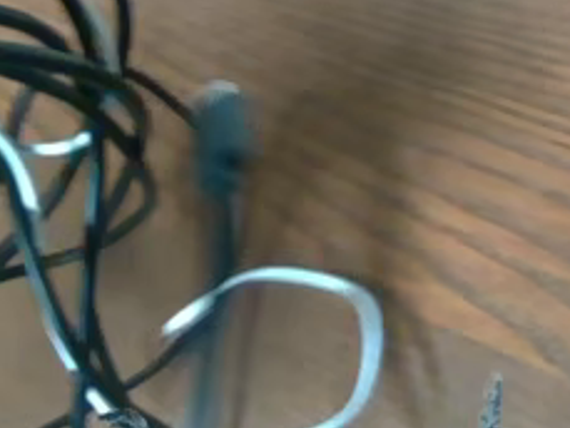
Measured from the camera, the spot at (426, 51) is three hundred forty-one millimetres away.
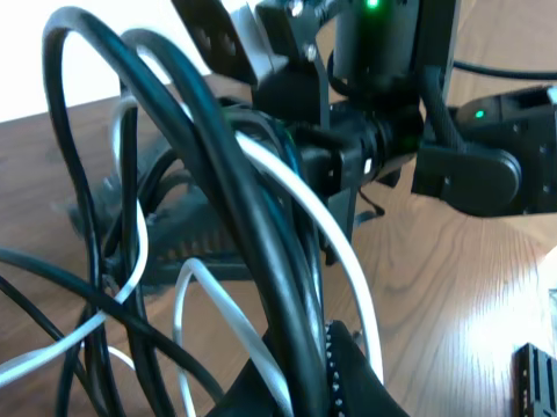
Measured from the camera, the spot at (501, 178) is one hundred ninety-two millimetres away.
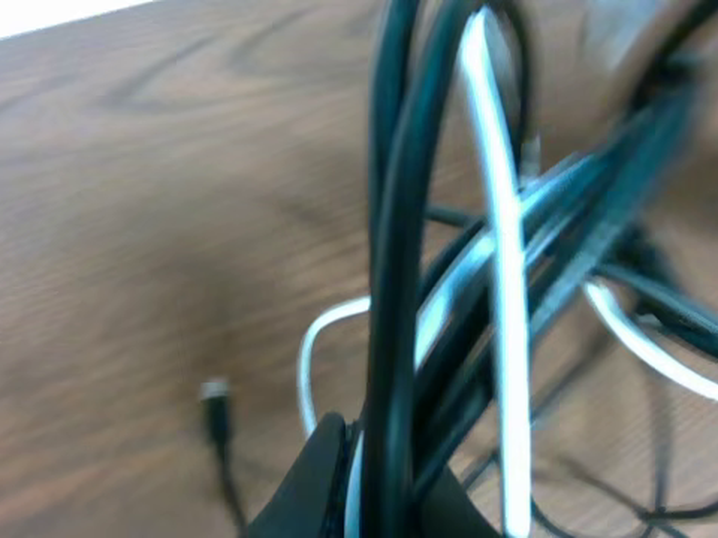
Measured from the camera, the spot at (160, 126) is three hundred forty-seven millimetres away.
